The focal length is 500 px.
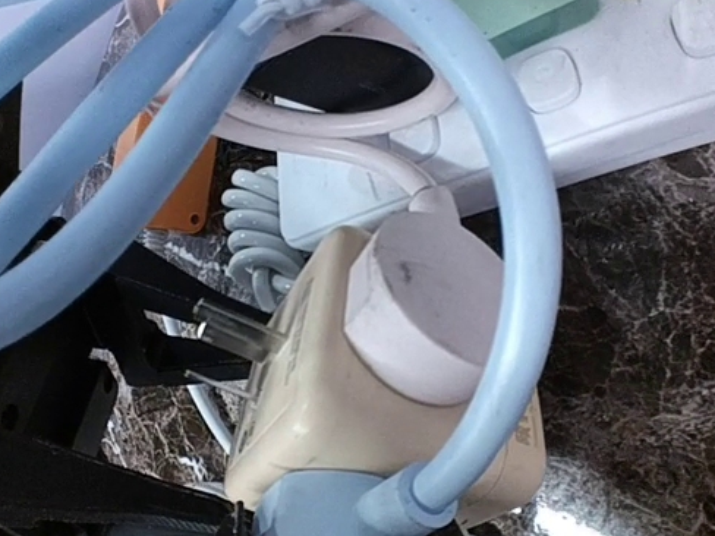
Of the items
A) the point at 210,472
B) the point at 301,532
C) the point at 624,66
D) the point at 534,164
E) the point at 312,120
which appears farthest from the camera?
the point at 210,472

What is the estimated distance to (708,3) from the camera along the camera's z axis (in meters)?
0.084

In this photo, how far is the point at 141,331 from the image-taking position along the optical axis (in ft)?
0.524

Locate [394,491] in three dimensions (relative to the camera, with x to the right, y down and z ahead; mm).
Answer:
(6, 34, 70)

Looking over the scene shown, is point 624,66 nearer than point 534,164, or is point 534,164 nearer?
point 534,164

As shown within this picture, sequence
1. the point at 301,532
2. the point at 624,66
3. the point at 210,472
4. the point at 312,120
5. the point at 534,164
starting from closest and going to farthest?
1. the point at 534,164
2. the point at 301,532
3. the point at 624,66
4. the point at 312,120
5. the point at 210,472

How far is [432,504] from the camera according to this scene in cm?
6.8

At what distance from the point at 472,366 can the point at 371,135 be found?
0.270ft

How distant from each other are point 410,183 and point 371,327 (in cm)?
5.7

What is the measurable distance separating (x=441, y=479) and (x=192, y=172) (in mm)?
236

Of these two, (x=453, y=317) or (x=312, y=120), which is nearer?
(x=453, y=317)

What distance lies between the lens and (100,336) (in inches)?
6.28

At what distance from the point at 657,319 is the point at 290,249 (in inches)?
4.90

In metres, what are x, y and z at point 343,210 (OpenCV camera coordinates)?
(-0.004, -0.018, 0.156)

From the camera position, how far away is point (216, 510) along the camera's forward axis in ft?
0.346

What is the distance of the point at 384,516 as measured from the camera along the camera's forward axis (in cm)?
7.2

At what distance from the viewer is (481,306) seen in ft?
0.298

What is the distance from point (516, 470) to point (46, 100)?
597mm

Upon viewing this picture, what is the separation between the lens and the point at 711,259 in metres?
0.108

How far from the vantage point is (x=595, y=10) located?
10.0cm

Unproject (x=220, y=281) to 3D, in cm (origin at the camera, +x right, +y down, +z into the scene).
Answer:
(-7.0, 0.7, 25.1)

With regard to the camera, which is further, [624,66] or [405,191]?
[405,191]

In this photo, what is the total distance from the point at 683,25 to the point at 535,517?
0.451 feet
